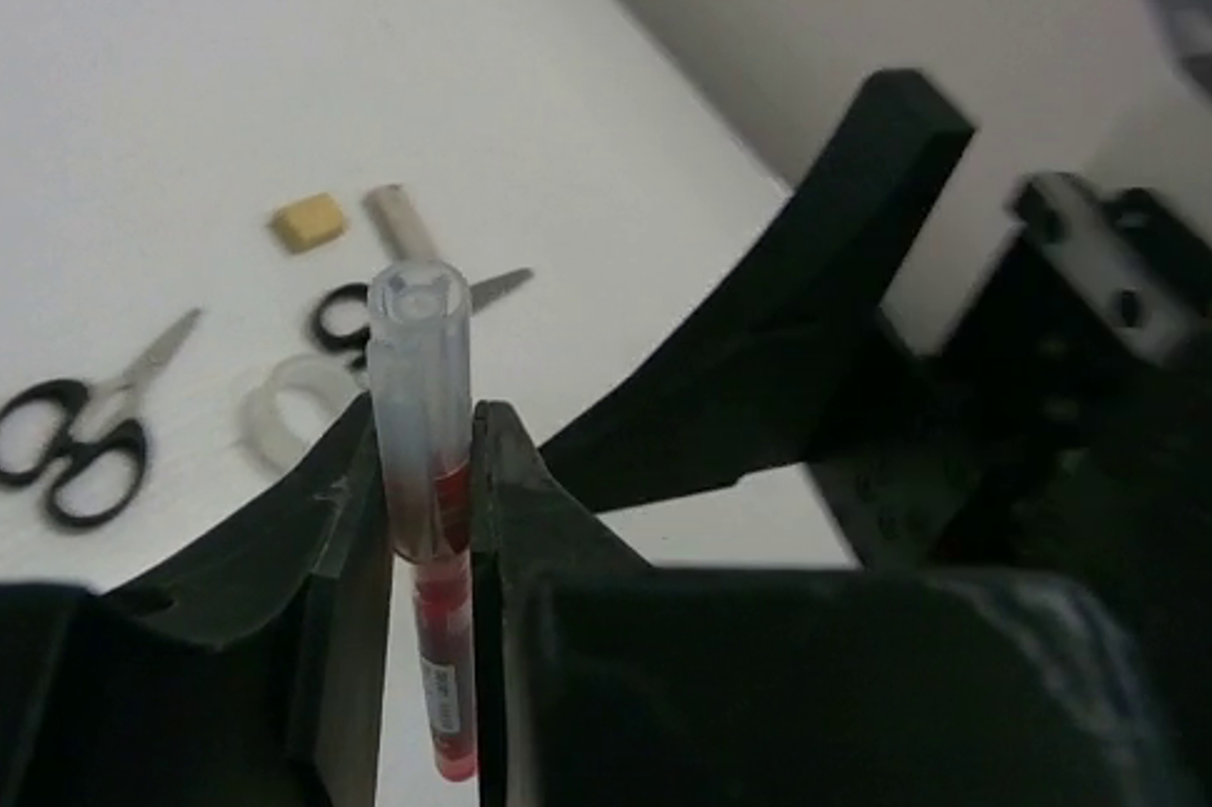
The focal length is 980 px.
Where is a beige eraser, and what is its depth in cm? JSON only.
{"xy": [311, 221], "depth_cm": 47.9}
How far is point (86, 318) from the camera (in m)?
0.399
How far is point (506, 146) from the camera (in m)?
0.619
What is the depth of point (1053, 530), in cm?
16.0
